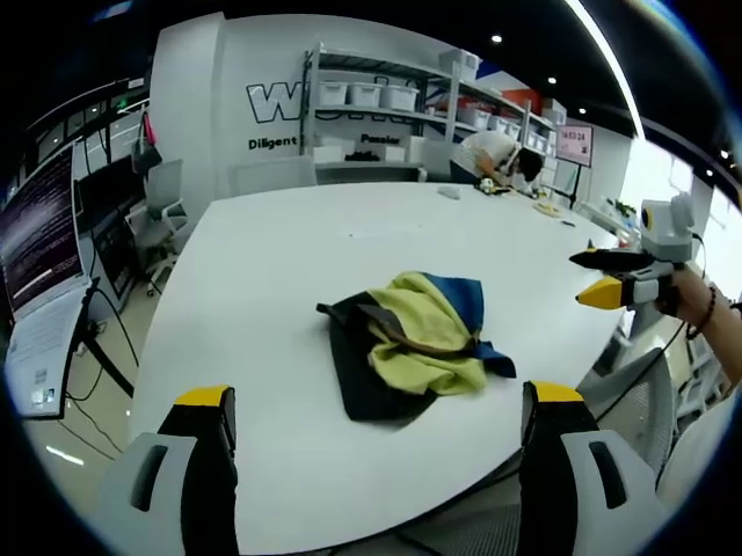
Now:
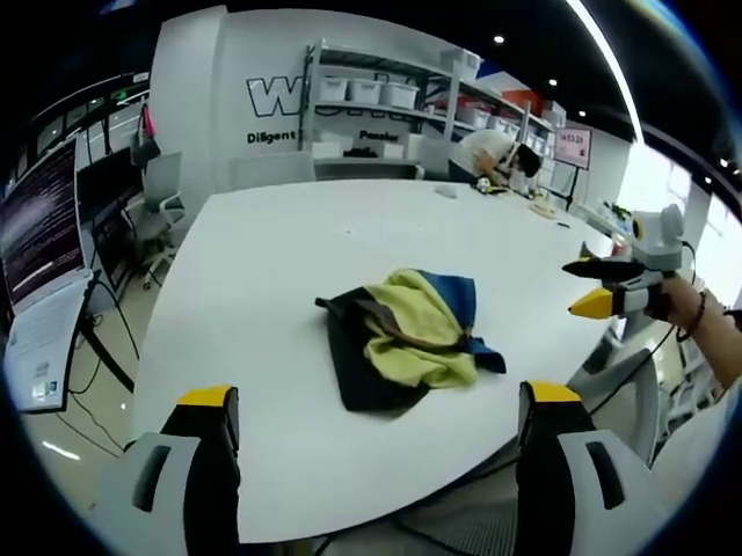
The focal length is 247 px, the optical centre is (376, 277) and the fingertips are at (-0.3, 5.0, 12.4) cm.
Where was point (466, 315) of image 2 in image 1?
[474, 319]
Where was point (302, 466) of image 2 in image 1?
[303, 475]
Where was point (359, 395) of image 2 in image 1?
[363, 404]
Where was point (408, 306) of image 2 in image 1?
[413, 310]
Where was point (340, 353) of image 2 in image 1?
[342, 361]
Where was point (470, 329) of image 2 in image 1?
[478, 333]
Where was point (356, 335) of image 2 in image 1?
[359, 341]
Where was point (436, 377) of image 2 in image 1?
[443, 383]
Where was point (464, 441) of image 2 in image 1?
[473, 450]
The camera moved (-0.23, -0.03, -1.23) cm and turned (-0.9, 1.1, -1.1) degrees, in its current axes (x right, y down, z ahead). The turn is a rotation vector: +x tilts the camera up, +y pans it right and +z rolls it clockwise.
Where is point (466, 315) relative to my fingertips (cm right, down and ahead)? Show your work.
Same point in image 1: (474, 319)
Lens distortion: small
With the camera's turn undone = (474, 319) rotated by (0.9, -1.1, 1.1) degrees = (468, 317)
Shift in x = 468 - 466 = 2 px, too small to triangulate
Depth ~ 35.5 cm
Right of the camera ~ 13.7 cm
Down from the camera ~ 5.8 cm
From the fingertips = (right, down, depth) - fingertips = (13.7, 5.8, 35.5) - (-0.3, 5.0, 12.4) = (14.0, 0.8, 23.1) cm
Would closing now pinch that exact spot? no
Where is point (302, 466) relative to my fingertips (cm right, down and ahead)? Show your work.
Same point in image 1: (303, 475)
Lens distortion: too large to triangulate
Depth ~ 19.6 cm
Right of the camera ~ -7.9 cm
Down from the camera ~ 20.0 cm
From the fingertips = (right, down, depth) - fingertips = (-7.9, 20.0, 19.6) - (-0.3, 5.0, 12.4) = (-7.6, 15.0, 7.2) cm
Would closing now pinch that exact spot? no
